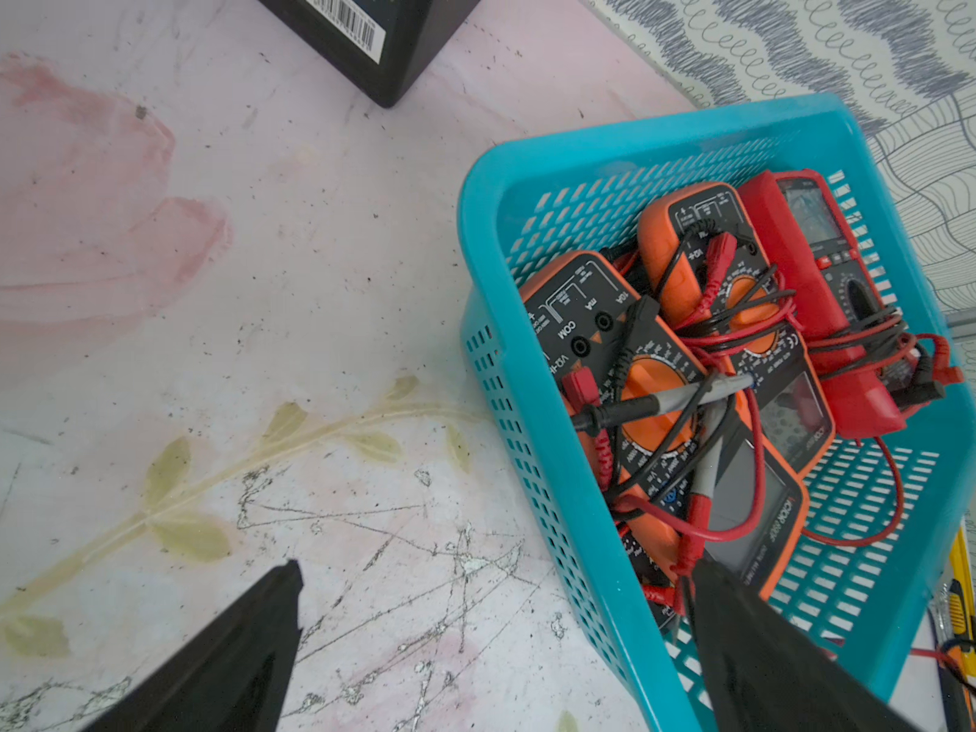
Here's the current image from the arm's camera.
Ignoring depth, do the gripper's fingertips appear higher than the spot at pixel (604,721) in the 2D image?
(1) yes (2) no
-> (1) yes
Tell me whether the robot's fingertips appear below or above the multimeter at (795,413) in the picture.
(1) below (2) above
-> (1) below
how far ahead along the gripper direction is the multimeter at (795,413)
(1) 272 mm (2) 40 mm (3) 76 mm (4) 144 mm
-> (4) 144 mm
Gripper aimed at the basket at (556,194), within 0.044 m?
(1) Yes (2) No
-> (2) No
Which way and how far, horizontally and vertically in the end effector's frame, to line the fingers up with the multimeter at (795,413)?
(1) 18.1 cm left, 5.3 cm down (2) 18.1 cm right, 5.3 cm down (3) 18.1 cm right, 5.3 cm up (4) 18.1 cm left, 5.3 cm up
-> (2) 18.1 cm right, 5.3 cm down
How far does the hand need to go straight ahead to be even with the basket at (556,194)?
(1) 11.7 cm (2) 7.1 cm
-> (1) 11.7 cm
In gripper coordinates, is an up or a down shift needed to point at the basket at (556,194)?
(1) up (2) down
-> (1) up
